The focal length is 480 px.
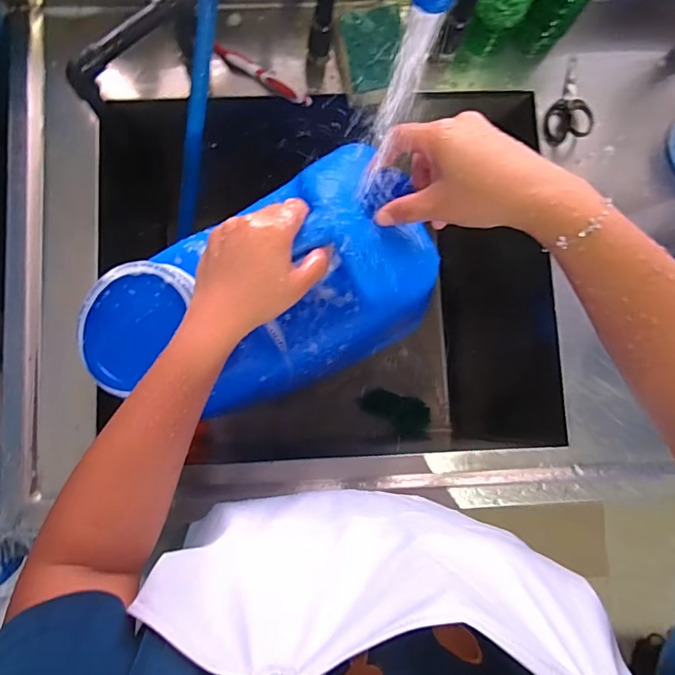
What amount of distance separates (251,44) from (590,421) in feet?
2.006

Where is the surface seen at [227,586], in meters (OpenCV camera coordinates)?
(-0.067, 0.149, 0.279)

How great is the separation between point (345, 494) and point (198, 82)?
0.476m

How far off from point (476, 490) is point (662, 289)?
0.305m

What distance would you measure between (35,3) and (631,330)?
2.263ft

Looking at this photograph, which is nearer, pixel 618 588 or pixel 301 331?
pixel 301 331

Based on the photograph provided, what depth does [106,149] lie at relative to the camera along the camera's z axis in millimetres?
527

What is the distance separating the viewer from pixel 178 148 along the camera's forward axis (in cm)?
57.4

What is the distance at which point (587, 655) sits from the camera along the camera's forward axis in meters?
0.251

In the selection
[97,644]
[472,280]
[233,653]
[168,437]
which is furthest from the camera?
[472,280]

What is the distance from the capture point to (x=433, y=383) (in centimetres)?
91.8

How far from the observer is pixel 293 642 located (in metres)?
0.236

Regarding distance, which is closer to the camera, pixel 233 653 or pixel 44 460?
pixel 233 653

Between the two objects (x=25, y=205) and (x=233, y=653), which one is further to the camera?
(x=25, y=205)

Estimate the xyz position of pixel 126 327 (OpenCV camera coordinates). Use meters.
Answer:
(-0.187, -0.008, 0.408)

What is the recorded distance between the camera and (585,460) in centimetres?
56.0

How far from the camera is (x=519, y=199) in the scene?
12.85 inches

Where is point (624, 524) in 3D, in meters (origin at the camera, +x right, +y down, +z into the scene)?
(0.306, 0.205, 0.555)

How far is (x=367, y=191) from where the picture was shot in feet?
1.298

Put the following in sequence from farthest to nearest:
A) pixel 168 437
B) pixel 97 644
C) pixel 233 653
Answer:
1. pixel 168 437
2. pixel 97 644
3. pixel 233 653

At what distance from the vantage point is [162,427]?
1.137ft

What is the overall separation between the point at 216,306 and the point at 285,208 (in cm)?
9.5

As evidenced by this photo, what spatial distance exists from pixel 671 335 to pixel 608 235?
2.76 inches
